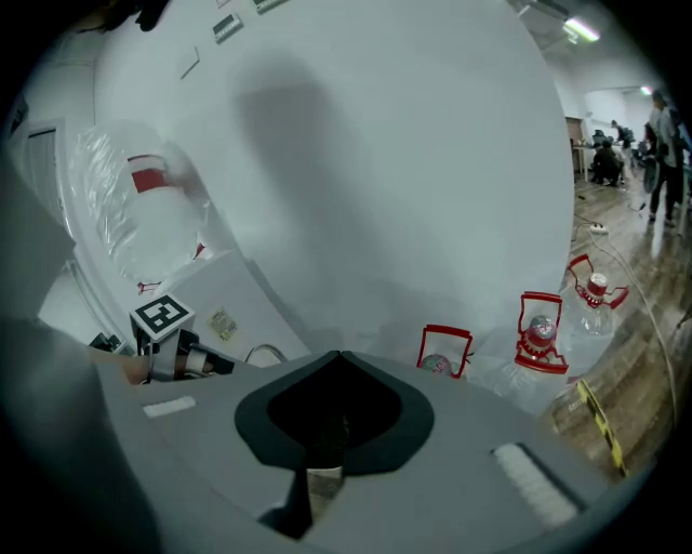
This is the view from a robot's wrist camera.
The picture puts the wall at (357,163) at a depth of 11 in.
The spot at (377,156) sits 11 in from the camera.
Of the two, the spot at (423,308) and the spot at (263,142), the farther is the spot at (423,308).
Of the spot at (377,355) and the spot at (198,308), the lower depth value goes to the spot at (198,308).
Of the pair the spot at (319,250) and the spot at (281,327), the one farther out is the spot at (281,327).
